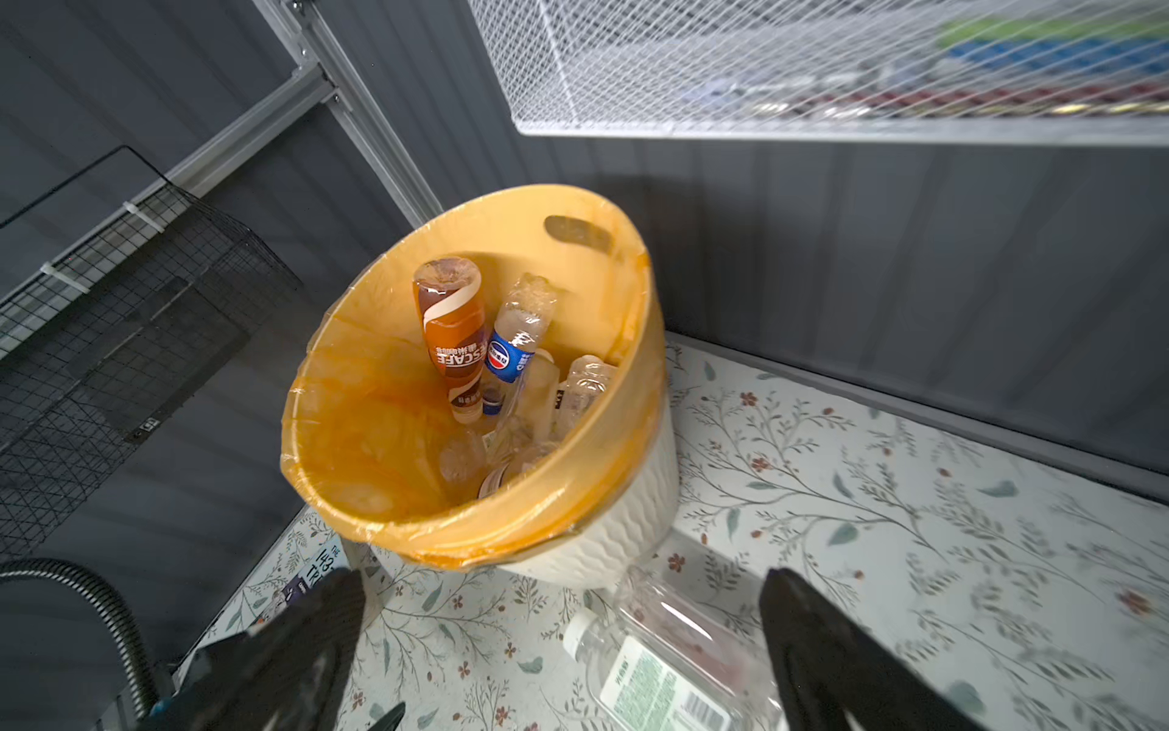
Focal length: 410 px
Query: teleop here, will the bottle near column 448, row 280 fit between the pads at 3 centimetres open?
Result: no
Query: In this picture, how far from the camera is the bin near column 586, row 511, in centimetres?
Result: 23.7 centimetres
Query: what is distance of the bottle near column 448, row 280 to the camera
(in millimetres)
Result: 350 millimetres
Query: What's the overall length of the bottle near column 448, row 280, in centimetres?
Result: 15.2 centimetres
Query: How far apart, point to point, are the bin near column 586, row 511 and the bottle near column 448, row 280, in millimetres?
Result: 215 millimetres
